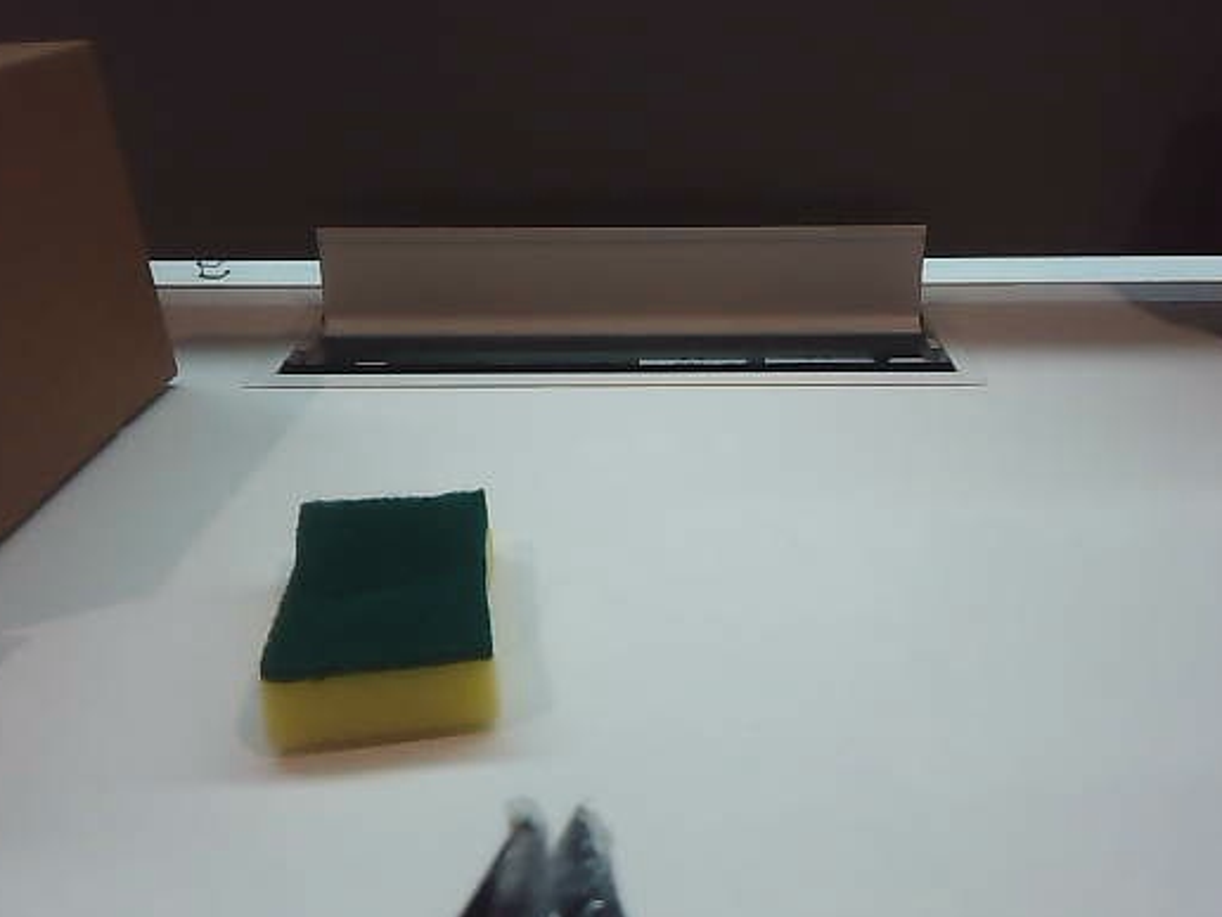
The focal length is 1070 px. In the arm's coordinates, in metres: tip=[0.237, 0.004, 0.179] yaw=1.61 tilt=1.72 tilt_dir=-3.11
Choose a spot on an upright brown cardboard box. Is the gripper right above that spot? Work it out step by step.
Upright brown cardboard box: at (8, 299)
Where the gripper would land: below the picture
Offset right in the picture ≈ -0.262 m
Offset up in the picture ≈ 0.345 m
Picture right, in the arm's axes = (cos(yaw), sin(yaw)) = (cos(1.61), sin(1.61)) = (-0.039, 0.999)
Picture up, in the arm's axes = (-sin(yaw), cos(yaw)) = (-0.999, -0.039)
Move = offset right · picture right + offset up · picture up = -0.262 · (-0.039, 0.999) + 0.345 · (-0.999, -0.039) = (-0.334, -0.275) m
Goal = tip + move = (0.237, 0.004) + (-0.334, -0.275) = (-0.097, -0.271) m
Length of the move = √((-0.334)² + (-0.275)²) = 0.433 m
Lined up (within 0.02 m)? 0.433 ≥ 0.02, so no
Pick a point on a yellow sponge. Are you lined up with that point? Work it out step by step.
Yellow sponge: at (384, 617)
Where the gripper would land: below the picture
Offset right in the picture ≈ -0.084 m
Offset up in the picture ≈ 0.218 m
Picture right, in the arm's axes = (cos(yaw), sin(yaw)) = (cos(1.61), sin(1.61)) = (-0.039, 0.999)
Picture up, in the arm's axes = (-sin(yaw), cos(yaw)) = (-0.999, -0.039)
Move = offset right · picture right + offset up · picture up = -0.084 · (-0.039, 0.999) + 0.218 · (-0.999, -0.039) = (-0.215, -0.092) m
Goal = tip + move = (0.237, 0.004) + (-0.215, -0.092) = (0.022, -0.088) m
Length of the move = √((-0.215)² + (-0.092)²) = 0.234 m
Lined up (within 0.02 m)? 0.234 ≥ 0.02, so no
